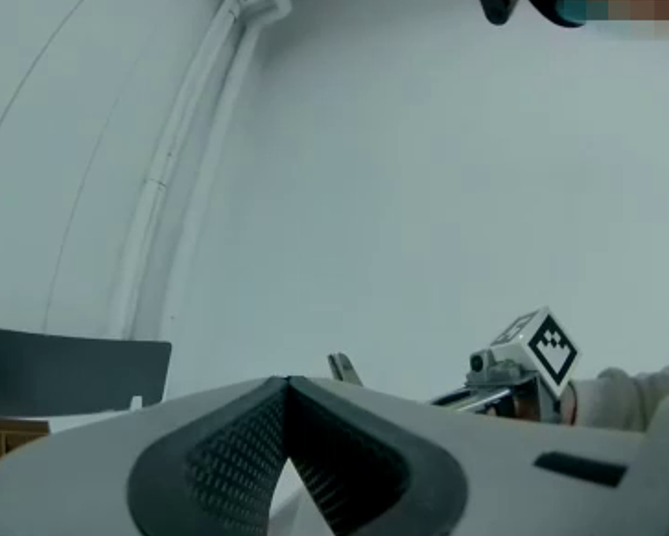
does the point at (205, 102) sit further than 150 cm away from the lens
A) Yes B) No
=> B)
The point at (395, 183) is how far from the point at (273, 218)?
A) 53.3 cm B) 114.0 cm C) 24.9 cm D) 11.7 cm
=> A)
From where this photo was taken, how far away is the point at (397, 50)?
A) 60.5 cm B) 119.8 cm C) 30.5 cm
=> B)
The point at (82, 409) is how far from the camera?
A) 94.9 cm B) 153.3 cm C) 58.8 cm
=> C)
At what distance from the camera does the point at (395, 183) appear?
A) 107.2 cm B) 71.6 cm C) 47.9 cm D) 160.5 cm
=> A)
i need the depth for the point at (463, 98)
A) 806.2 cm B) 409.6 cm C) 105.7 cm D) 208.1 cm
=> C)
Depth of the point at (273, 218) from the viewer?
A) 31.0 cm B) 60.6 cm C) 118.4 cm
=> C)
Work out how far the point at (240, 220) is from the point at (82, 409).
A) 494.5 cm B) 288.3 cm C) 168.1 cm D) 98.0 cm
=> D)
